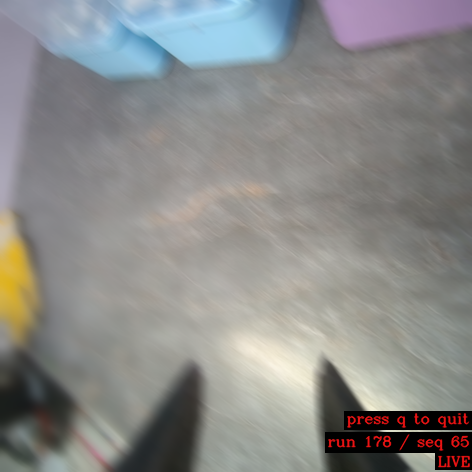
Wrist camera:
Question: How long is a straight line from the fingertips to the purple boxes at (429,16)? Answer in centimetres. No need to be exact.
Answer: Roughly 23 cm.

